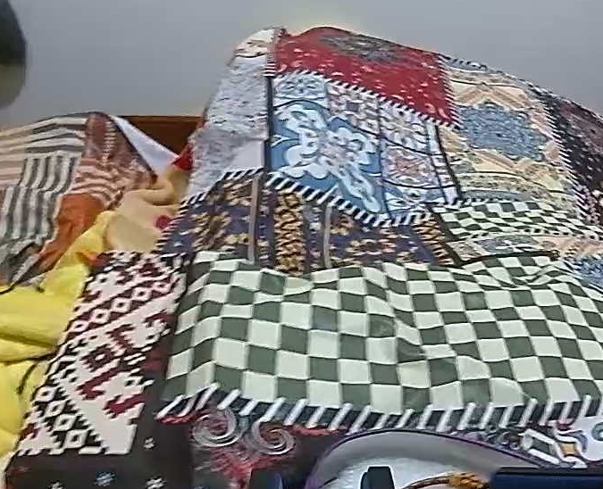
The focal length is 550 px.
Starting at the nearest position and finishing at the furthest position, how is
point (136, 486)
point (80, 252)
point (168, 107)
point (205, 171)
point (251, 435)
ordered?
point (136, 486) → point (251, 435) → point (80, 252) → point (205, 171) → point (168, 107)

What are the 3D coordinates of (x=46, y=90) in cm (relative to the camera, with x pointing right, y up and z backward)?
(-75.5, 48.8, -147.8)

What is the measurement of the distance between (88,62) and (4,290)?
127.4 centimetres

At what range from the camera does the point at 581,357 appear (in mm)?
259

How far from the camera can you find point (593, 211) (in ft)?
1.980

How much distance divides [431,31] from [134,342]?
133.7cm

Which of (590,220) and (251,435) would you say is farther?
(590,220)

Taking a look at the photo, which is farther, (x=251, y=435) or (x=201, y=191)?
(x=201, y=191)

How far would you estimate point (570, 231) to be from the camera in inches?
18.78

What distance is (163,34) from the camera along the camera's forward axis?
140.1 centimetres

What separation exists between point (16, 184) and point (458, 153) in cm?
67.2

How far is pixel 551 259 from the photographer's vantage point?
1.304ft

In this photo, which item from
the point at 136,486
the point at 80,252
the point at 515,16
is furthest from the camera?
the point at 515,16

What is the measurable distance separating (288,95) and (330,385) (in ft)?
1.351

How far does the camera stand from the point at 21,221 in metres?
0.745

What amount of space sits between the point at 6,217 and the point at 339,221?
541 millimetres

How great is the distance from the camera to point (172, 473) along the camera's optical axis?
0.653ft

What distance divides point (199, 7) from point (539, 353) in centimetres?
136.4

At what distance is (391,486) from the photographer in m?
0.104

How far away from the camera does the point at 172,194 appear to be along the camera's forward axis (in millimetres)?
599

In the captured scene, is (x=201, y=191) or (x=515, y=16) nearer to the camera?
(x=201, y=191)

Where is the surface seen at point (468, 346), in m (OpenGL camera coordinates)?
(0.086, -0.051, -0.269)

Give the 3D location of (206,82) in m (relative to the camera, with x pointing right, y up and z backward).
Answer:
(-0.263, 0.460, -1.482)
